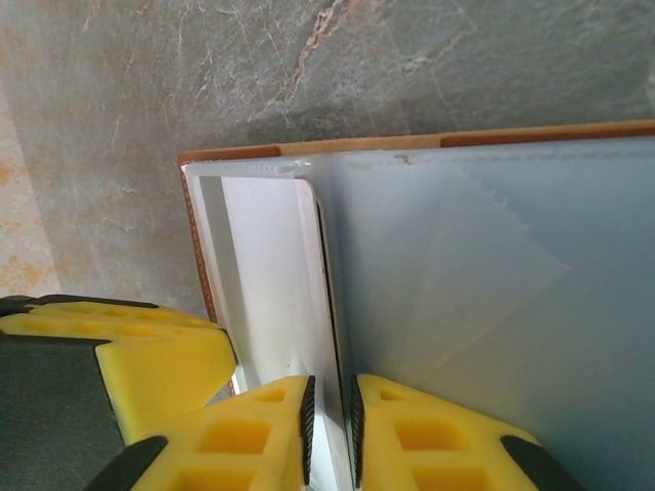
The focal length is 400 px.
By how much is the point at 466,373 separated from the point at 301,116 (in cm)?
6.6

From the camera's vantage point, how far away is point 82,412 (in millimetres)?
99

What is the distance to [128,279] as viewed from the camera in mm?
251

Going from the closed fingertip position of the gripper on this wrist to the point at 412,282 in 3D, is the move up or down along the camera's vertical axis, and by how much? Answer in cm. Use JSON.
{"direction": "up", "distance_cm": 2.8}

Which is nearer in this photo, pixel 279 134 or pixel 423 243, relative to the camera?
pixel 423 243

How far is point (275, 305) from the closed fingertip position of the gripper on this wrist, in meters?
0.028

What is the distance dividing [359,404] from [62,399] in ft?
0.245

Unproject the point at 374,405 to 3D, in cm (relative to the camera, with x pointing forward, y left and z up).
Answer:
(7.4, -0.8, -3.0)

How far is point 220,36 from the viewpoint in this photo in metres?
0.111

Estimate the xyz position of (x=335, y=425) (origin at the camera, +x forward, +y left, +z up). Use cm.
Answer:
(9.5, -0.1, -4.4)

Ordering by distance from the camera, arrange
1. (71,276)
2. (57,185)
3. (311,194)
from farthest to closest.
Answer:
(71,276), (57,185), (311,194)

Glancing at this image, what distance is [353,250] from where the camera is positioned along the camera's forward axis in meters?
0.083

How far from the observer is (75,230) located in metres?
0.342

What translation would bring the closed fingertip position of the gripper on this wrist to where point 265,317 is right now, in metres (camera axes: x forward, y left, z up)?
(0.022, 0.019, 0.013)

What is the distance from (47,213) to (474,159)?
0.504 meters

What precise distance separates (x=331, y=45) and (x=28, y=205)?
0.586m

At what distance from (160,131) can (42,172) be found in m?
0.322

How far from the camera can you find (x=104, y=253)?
281 millimetres

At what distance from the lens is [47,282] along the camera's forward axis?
0.534m

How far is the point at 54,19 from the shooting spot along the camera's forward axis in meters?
0.227

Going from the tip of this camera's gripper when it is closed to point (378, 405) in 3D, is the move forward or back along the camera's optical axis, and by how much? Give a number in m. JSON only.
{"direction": "back", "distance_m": 0.020}

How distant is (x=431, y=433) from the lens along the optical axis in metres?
0.071

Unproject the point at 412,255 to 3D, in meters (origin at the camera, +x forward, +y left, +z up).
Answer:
(0.073, -0.015, -0.002)

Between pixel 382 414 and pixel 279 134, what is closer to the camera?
pixel 382 414

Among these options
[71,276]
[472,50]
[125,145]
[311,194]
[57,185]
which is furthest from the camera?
[71,276]

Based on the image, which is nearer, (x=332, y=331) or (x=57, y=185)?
(x=332, y=331)
